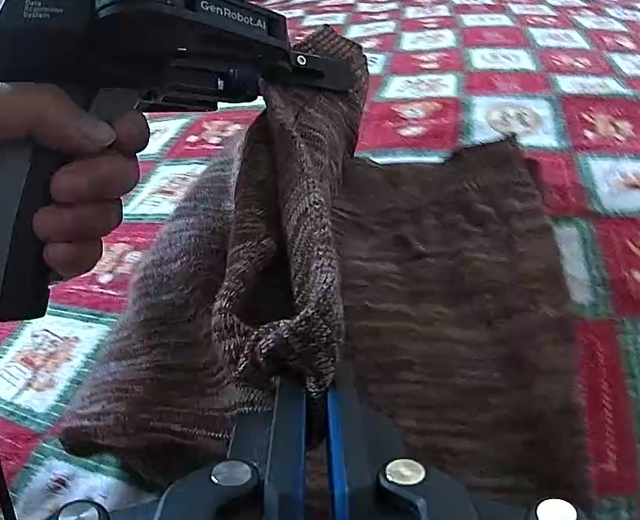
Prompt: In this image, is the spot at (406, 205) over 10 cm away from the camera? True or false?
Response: True

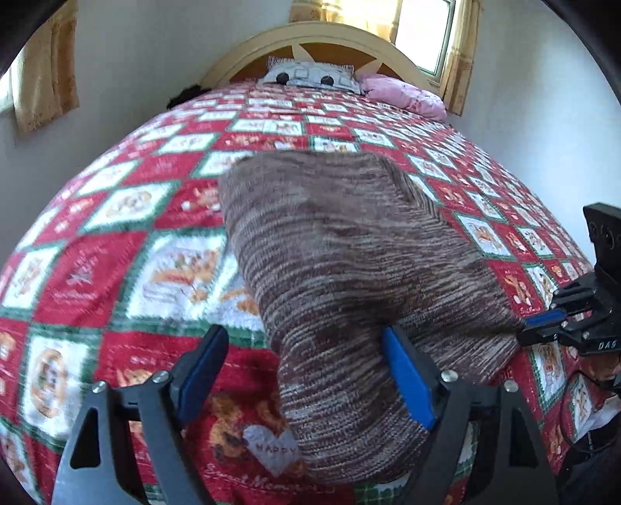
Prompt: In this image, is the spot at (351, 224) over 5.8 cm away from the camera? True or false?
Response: True

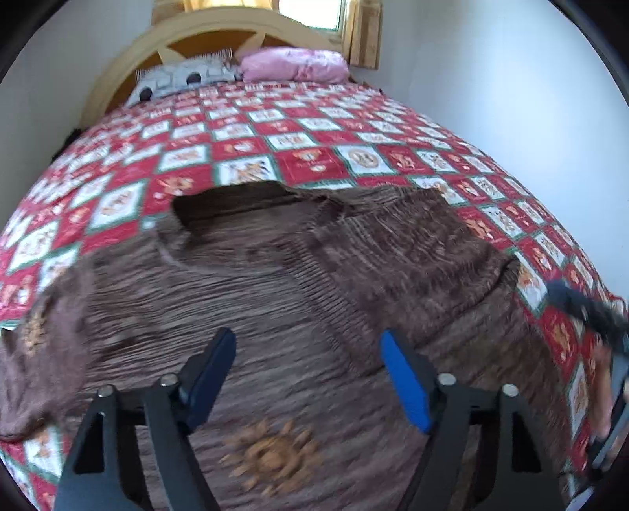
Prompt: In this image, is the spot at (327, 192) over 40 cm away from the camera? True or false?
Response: False

